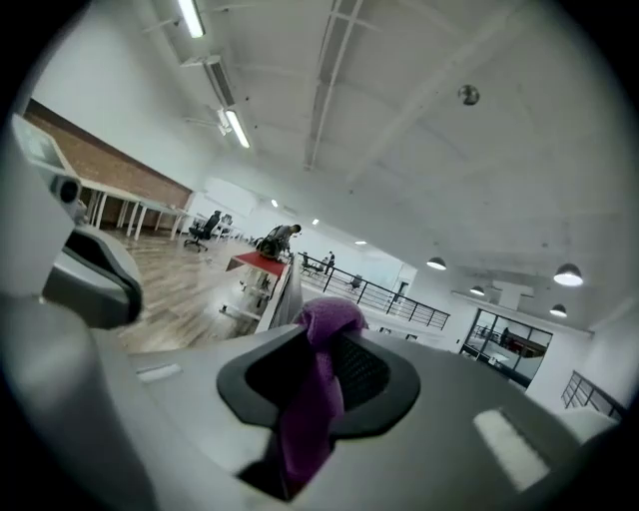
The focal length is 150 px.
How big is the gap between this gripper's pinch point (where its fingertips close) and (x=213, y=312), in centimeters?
211.4

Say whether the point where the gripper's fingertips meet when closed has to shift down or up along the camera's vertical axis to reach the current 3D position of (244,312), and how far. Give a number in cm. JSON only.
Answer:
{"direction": "down", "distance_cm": 76.9}

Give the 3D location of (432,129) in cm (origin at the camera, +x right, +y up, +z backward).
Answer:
(170.3, 191.4, -161.1)

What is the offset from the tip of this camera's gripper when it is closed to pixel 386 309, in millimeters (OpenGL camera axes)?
(2492, -2196, -5267)

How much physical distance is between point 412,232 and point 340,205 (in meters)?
2.648

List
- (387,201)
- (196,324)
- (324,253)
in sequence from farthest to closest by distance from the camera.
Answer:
1. (324,253)
2. (387,201)
3. (196,324)

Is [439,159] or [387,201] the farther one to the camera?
[387,201]

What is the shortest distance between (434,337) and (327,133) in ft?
27.925

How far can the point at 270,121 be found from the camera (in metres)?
2.584

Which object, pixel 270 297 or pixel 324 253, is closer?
pixel 270 297

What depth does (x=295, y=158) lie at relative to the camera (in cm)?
380.2

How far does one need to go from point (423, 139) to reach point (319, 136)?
6.688 feet

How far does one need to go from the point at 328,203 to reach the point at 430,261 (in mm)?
3310

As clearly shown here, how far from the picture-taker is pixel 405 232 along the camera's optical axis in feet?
15.292

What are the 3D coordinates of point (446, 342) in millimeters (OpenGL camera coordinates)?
(5598, -4107, -5010)

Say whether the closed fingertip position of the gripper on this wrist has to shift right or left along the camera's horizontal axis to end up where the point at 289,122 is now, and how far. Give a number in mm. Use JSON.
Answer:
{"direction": "left", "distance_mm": 705}

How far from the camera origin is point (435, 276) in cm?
529.1

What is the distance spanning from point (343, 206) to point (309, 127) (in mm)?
2410

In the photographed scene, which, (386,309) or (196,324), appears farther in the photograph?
(386,309)

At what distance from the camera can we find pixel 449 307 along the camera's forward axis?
5516 mm

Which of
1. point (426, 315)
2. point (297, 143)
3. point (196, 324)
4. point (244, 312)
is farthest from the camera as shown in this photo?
point (426, 315)

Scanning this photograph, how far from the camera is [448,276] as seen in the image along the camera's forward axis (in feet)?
17.483

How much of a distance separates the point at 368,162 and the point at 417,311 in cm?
579.4

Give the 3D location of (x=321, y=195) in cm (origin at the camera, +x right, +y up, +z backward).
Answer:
(-3.3, 172.3, -433.9)

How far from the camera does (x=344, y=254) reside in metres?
8.514

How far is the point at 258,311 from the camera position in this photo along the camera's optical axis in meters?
2.049

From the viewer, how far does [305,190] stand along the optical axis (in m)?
4.277
